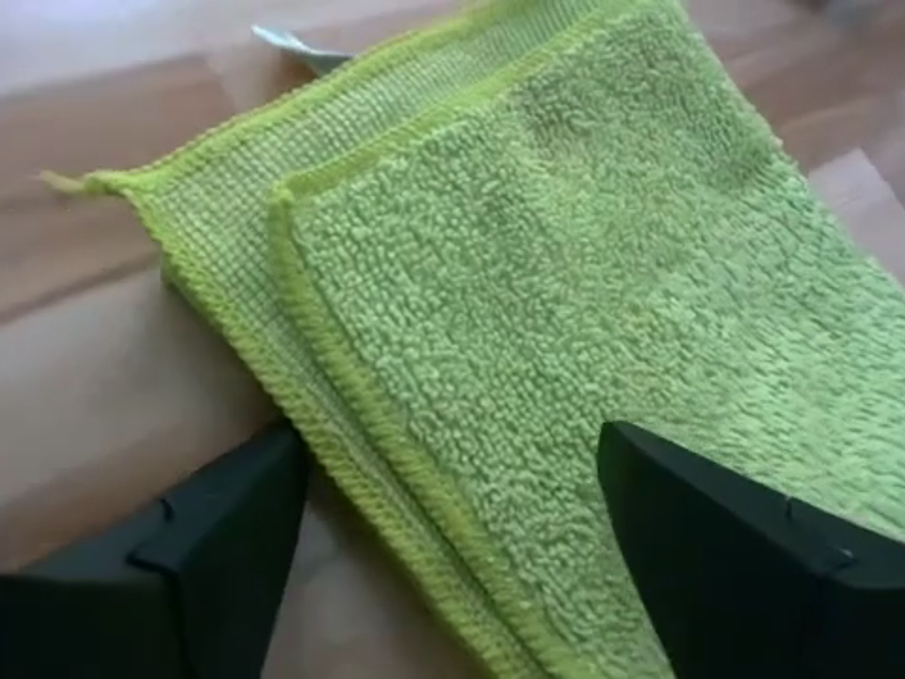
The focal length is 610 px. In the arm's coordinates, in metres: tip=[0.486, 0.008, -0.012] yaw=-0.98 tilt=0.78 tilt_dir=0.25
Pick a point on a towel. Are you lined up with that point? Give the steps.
Towel: at (504, 244)
Going straight down, the gripper lands at: (462, 451)
Error right in the image ≈ 0.004 m
Error up in the image ≈ 0.036 m
Image right, in the arm's axes = (cos(yaw), sin(yaw)) = (cos(-0.98), sin(-0.98)) = (0.557, -0.830)
Image up, in the arm's axes = (-sin(yaw), cos(yaw)) = (0.830, 0.557)
Move = error right × image right + error up × image up = 0.004 × (0.557, -0.830) + 0.036 × (0.830, 0.557) = (0.032, 0.017) m
Target = tip + move = (0.486, 0.008) + (0.032, 0.017) = (0.518, 0.025) m
Length of the move = √(0.032² + 0.017²) = 0.036 m
Lined up (within 0.02 m)? 0.036 ≥ 0.02, so no
